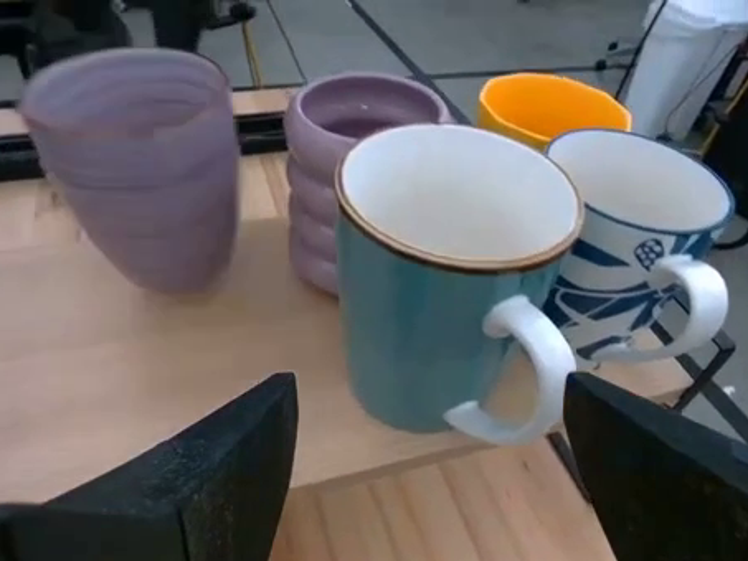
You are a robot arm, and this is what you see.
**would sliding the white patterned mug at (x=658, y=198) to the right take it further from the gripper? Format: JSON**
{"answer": true}

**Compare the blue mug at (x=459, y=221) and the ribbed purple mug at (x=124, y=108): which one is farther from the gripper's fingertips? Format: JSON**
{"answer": "ribbed purple mug"}

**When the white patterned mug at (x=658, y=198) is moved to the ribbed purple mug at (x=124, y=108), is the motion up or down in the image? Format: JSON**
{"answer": "up"}

